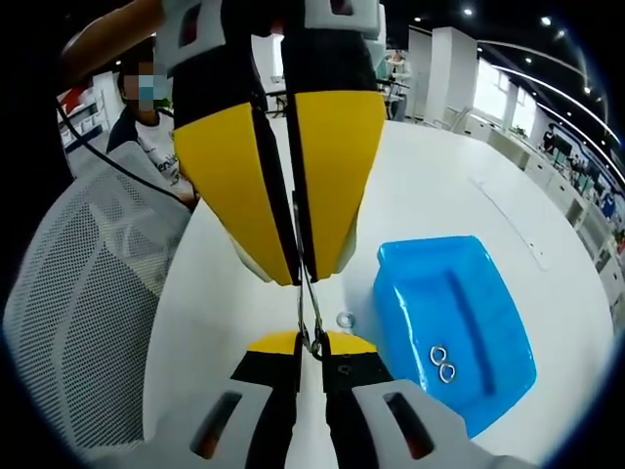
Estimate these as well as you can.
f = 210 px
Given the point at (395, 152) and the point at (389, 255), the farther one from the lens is the point at (395, 152).
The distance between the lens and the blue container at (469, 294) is 7 in.
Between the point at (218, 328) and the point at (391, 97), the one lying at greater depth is the point at (391, 97).
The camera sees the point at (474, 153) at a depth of 21 in.
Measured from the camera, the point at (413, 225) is 10 in away.
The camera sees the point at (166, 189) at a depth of 9 in.
